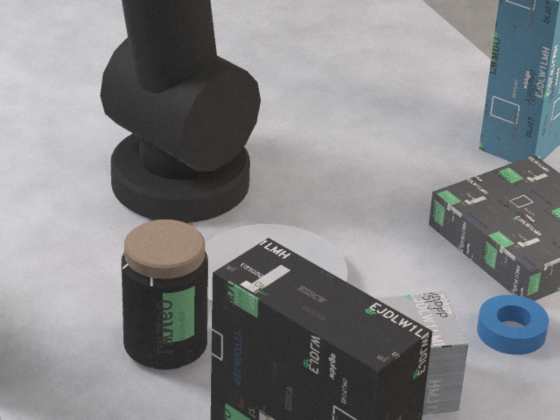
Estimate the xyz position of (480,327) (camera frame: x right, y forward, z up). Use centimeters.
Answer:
(18.4, 138.6, -10.8)

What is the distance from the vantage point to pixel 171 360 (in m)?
1.33

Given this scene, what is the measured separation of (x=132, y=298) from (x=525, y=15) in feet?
1.71

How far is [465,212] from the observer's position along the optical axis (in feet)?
4.86

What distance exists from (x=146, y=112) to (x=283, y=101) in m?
0.28

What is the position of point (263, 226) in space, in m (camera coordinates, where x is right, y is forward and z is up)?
(-0.016, 1.492, -0.016)

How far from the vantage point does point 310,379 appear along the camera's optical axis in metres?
1.09

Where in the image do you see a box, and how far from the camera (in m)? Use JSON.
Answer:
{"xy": [507, 224], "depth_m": 1.467}

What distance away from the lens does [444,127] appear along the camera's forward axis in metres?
1.69

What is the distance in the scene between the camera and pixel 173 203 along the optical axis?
1502mm

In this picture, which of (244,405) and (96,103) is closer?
(244,405)

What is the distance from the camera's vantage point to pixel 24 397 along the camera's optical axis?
1.30 metres

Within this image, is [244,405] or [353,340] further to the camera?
[244,405]

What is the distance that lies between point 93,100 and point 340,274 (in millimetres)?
424

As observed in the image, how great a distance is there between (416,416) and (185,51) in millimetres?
478

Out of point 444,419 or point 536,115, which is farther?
point 536,115

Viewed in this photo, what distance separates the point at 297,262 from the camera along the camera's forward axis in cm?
112.9

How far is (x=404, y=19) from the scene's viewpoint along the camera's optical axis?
1890 millimetres
